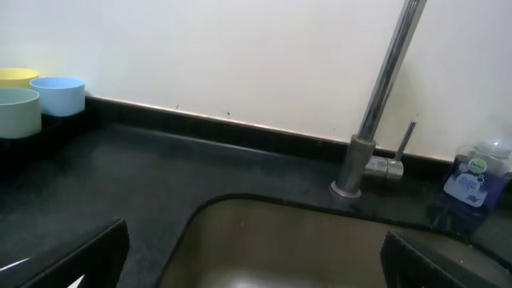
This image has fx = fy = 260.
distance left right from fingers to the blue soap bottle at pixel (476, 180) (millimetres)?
The left/right displacement of the blue soap bottle at pixel (476, 180) relative to the tool tip is 327 millimetres right.

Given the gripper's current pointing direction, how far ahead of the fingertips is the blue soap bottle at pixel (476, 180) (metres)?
Looking down the gripper's axis, the fingertips are behind the blue soap bottle at pixel (476, 180) by 0.256 metres.

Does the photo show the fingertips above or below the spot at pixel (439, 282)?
The fingertips appear above the spot at pixel (439, 282) in the photo.

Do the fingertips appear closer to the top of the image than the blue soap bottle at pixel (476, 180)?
No.

